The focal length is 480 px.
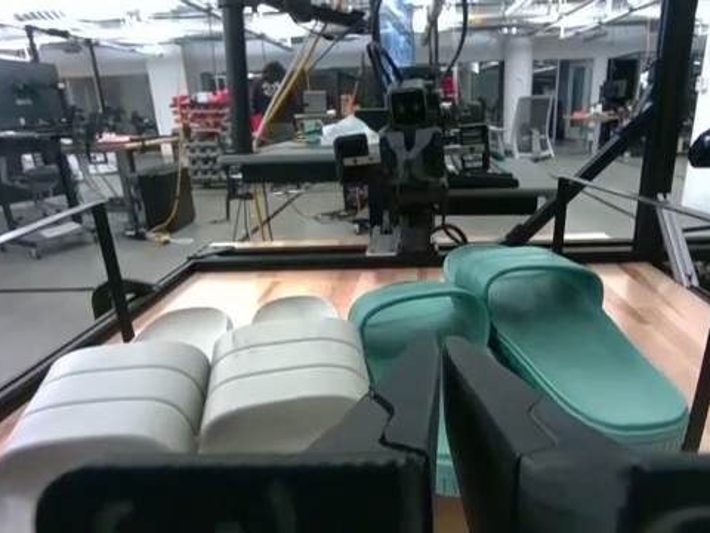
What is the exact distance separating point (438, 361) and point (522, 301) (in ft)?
1.055

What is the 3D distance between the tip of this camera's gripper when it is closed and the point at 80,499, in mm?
81

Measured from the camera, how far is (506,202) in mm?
1003

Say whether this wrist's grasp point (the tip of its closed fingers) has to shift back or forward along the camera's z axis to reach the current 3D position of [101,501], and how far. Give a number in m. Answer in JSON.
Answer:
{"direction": "back", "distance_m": 0.070}

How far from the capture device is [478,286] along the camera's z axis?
0.397 meters

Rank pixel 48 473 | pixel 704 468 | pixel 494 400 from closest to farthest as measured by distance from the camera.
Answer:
pixel 704 468 < pixel 494 400 < pixel 48 473

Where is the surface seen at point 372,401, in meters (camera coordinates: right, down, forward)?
(0.003, 0.020, 0.072)

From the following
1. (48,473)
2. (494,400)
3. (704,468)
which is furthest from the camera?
(48,473)

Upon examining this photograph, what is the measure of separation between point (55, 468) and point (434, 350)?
0.275 metres

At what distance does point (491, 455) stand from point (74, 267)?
3.397 m

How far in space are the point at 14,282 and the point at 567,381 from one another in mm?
3287

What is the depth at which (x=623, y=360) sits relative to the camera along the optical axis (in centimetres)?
31.6

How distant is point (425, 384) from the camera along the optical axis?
78 mm

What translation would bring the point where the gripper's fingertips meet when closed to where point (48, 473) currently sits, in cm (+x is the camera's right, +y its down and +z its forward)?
(-18.9, 9.5, 17.0)

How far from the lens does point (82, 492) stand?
0.038 meters

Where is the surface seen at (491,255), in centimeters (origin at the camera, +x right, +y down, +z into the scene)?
(12.7, -1.0, 43.6)

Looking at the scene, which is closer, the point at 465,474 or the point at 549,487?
the point at 549,487

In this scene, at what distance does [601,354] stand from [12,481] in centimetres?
37.1

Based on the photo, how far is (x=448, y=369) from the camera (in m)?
0.088

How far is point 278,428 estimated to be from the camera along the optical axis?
29.2 cm

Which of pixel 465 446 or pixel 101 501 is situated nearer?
pixel 101 501

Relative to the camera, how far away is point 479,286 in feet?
1.294

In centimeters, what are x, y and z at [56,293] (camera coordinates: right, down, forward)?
(-159.2, 14.8, 270.1)

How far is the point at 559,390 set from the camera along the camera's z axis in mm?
295

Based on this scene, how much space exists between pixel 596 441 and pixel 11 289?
332.6 cm

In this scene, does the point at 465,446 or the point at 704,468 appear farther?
the point at 465,446
